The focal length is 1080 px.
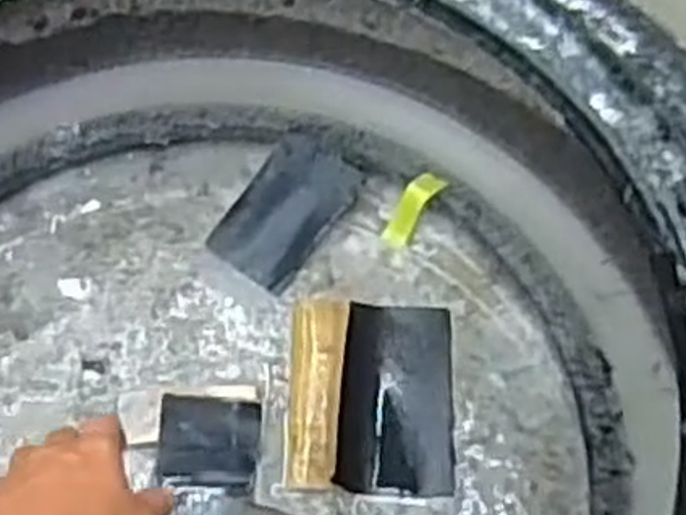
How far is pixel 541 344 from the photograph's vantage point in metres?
0.80

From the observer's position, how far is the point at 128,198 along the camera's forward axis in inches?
32.80

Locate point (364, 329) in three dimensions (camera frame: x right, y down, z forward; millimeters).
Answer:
(15, 50, 764)

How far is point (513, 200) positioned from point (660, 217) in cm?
26.1

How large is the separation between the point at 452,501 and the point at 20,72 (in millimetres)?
458

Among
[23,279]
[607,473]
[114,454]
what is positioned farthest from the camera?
[23,279]

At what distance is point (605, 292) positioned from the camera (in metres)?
0.78

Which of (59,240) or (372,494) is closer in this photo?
(372,494)

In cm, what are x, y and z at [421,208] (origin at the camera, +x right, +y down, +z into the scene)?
(5.8, -3.7, 80.9)

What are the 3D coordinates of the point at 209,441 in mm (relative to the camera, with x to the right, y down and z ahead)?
(-91, 125, 739)

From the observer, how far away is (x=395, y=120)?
85.9 cm

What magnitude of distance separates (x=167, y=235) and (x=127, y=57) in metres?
0.15

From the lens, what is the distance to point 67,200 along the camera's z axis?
0.83 meters

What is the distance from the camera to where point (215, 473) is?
73.3 centimetres

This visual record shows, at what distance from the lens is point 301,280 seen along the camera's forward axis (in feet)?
2.65

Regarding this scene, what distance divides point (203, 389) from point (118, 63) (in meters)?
0.28

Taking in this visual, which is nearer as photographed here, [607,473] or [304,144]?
[607,473]

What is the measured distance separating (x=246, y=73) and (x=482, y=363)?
0.31 m

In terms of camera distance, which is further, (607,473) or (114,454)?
(607,473)

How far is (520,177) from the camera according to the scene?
825 millimetres

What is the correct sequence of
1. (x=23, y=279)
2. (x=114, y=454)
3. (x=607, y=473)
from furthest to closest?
(x=23, y=279) → (x=607, y=473) → (x=114, y=454)

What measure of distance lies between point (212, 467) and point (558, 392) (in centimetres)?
25.0

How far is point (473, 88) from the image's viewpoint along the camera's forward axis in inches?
32.70
